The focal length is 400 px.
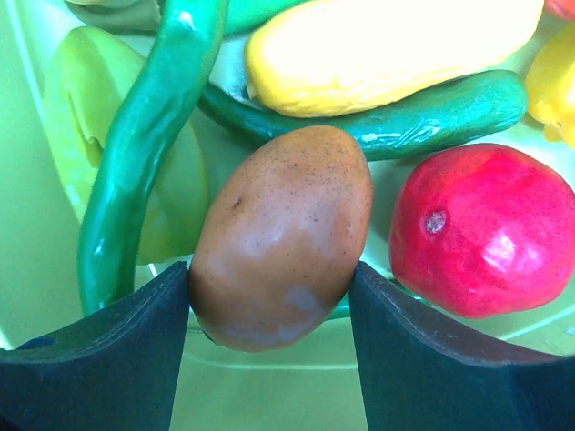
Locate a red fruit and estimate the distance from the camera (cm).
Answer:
(485, 229), 14.2 cm

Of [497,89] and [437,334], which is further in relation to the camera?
[497,89]

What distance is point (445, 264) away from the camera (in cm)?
15.0

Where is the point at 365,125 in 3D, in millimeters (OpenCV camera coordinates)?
(33, -39, 170)

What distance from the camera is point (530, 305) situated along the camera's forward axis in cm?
15.3

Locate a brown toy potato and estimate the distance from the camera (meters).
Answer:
[285,235], 0.118 meters

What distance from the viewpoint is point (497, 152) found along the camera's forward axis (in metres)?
0.157

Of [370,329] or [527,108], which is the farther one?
[527,108]

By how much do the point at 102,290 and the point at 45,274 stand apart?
1.42 inches

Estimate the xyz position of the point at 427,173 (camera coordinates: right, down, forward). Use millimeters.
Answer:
(57, -17, 162)

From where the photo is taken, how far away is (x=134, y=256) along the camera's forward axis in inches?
5.28

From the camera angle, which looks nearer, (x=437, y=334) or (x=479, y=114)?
(x=437, y=334)

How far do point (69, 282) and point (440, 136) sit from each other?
0.167 meters

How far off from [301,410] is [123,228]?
106mm

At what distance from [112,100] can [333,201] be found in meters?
0.088

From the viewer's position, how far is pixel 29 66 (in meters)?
0.163

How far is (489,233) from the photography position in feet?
0.465

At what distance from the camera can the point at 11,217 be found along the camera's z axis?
138 mm

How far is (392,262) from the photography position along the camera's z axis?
0.572ft
